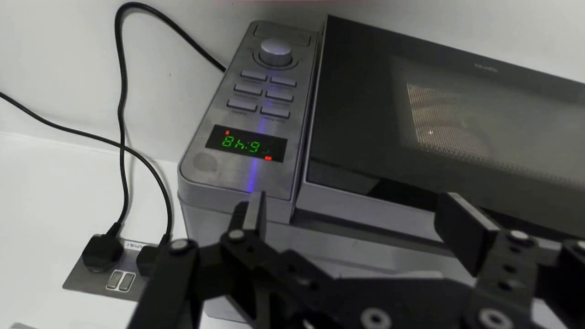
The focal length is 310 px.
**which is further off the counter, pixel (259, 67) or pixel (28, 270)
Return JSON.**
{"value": "pixel (28, 270)"}

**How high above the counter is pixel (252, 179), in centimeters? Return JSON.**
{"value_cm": 24}

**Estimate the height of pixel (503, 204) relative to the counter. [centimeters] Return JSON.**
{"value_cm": 23}

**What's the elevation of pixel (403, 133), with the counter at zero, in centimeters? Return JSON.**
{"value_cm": 18}

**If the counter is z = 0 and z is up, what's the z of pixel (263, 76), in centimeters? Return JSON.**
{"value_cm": 13}

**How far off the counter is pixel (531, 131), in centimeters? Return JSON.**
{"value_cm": 14}

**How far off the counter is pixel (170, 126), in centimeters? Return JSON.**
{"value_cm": 0}

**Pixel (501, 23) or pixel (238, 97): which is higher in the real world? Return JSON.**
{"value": "pixel (238, 97)"}

